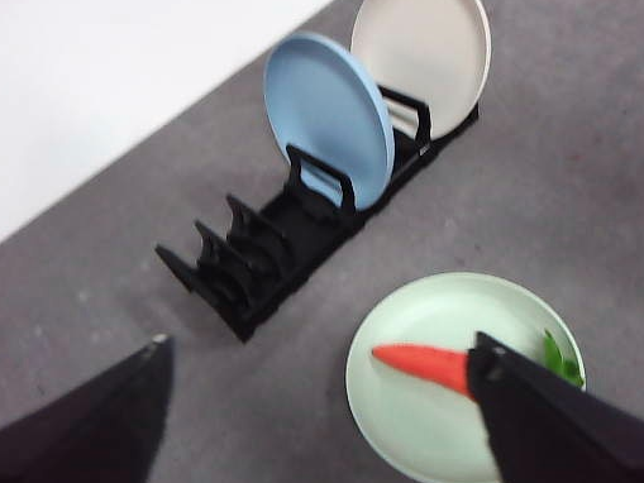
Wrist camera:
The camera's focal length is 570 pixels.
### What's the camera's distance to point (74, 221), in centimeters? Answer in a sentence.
Its depth is about 80 centimeters.

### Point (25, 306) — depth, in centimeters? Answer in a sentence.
It's roughly 73 centimeters from the lens.

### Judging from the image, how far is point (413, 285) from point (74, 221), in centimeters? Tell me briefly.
Best guess: 50 centimeters.

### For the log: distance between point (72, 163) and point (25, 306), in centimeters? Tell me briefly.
Roughly 22 centimeters.

